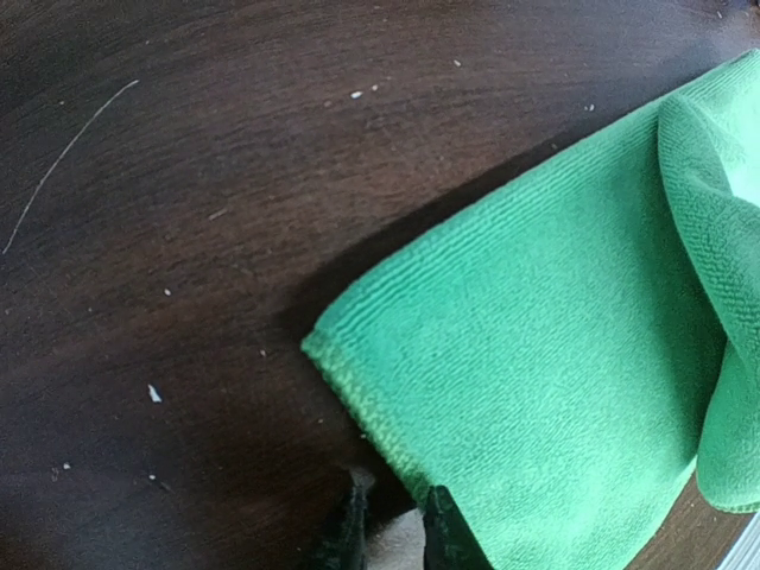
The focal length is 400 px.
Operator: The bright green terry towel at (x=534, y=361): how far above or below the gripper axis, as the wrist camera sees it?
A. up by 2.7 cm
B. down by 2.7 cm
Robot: A
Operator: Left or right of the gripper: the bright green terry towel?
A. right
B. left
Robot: A
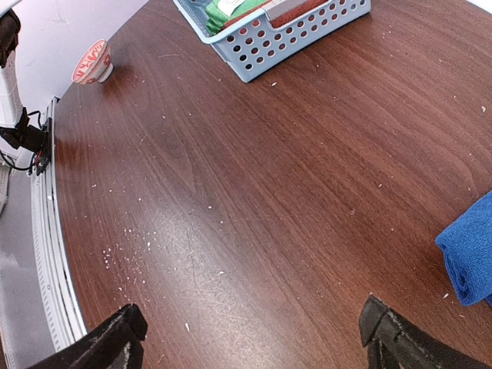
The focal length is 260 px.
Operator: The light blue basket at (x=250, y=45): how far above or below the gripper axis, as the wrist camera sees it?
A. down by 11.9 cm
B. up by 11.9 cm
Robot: B
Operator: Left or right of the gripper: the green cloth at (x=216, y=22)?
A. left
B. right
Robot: A
